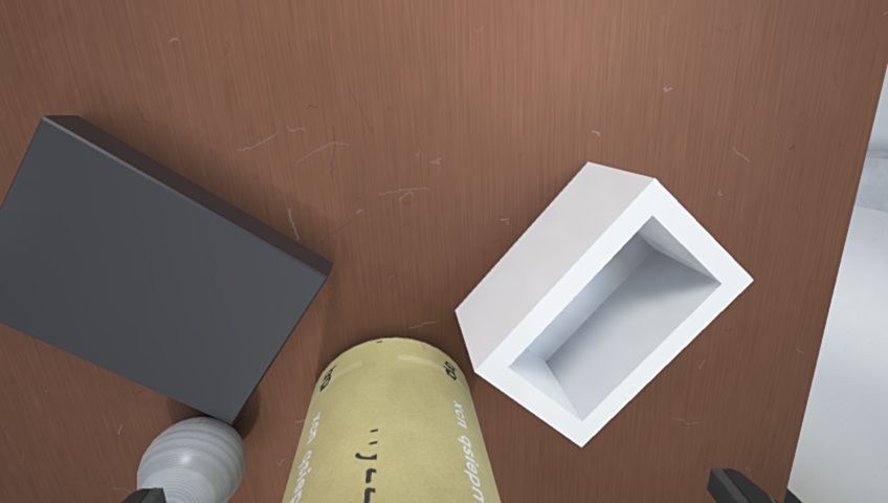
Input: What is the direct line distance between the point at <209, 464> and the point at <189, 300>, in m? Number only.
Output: 0.07
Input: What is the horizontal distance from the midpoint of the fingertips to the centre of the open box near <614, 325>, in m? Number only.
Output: 0.07
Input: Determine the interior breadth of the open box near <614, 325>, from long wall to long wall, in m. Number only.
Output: 0.04
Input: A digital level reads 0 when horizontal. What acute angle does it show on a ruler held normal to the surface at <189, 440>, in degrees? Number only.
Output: 17
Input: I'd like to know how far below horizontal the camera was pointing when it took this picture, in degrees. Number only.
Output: 71
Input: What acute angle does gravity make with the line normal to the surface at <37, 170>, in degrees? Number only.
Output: 0
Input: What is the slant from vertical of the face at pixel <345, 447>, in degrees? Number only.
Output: 0
